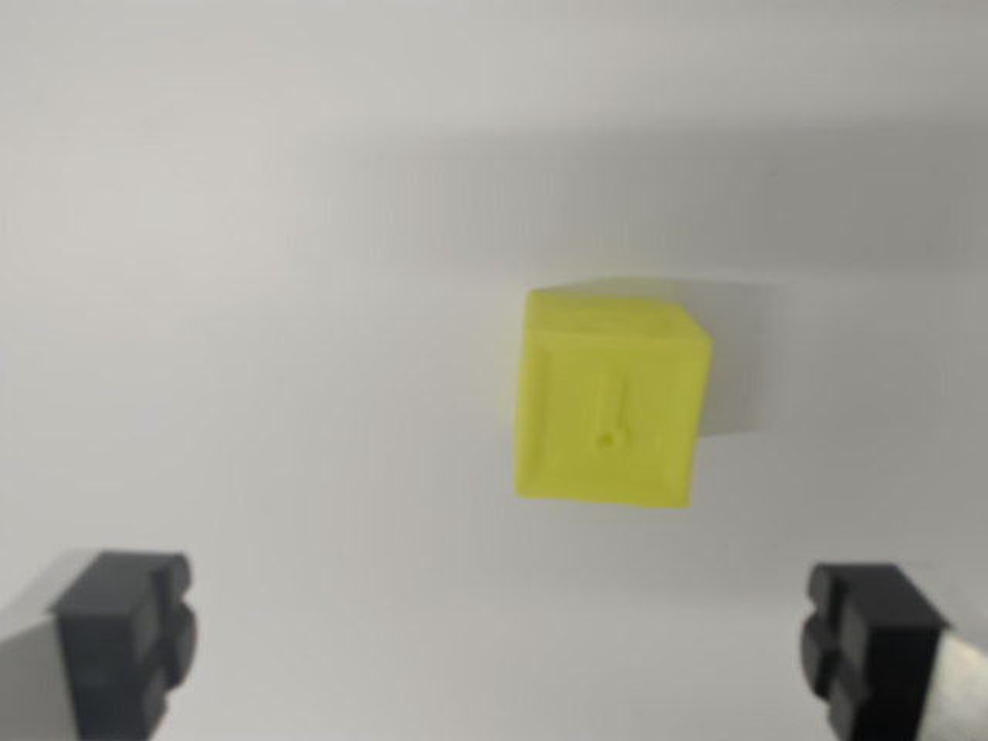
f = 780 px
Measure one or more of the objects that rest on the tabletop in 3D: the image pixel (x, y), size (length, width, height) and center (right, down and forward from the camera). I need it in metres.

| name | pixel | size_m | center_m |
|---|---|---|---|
| yellow cube | [612, 389] | [0.056, 0.054, 0.051] | [0.035, 0.006, 0.258] |

